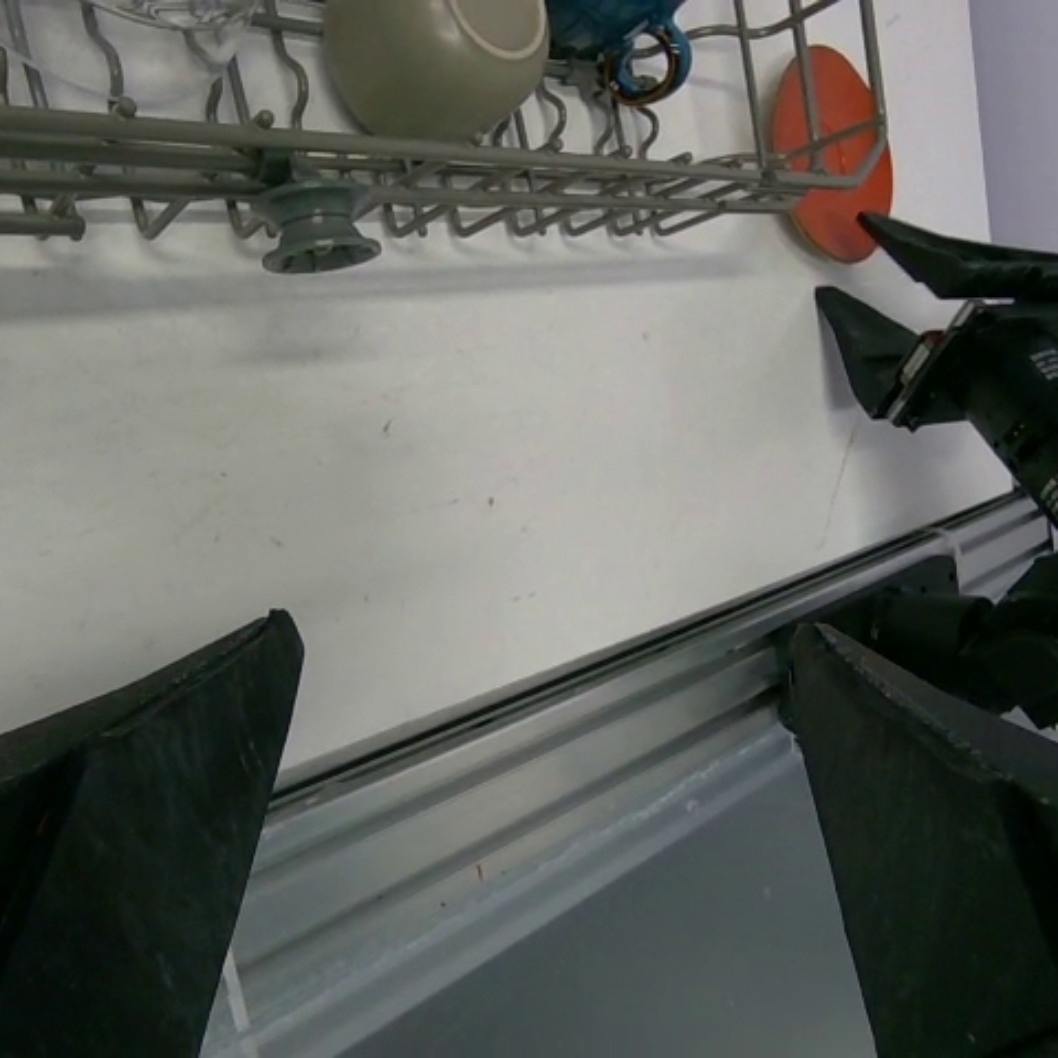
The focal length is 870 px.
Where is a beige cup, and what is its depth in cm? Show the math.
Pixel: (419, 67)
Endpoints: (329, 69), (543, 69)
Size in pixels = 543 - 329 = 214 px
True size ≈ 7.2 cm
Depth = focal length * true size / size in pixels = 870 * 7.2 / 214 = 29.3 cm
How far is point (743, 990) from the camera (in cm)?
45.0
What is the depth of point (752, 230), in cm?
46.4
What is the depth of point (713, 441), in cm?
44.1
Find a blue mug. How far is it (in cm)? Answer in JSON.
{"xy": [611, 38], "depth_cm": 34.4}
